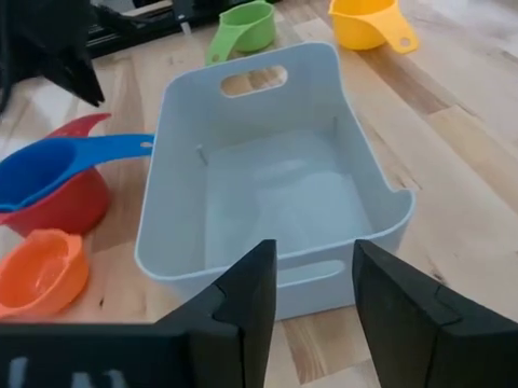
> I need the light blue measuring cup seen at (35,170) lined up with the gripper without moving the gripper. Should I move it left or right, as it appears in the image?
right
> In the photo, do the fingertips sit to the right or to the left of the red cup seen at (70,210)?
right
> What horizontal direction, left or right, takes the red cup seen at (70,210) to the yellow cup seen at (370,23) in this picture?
right
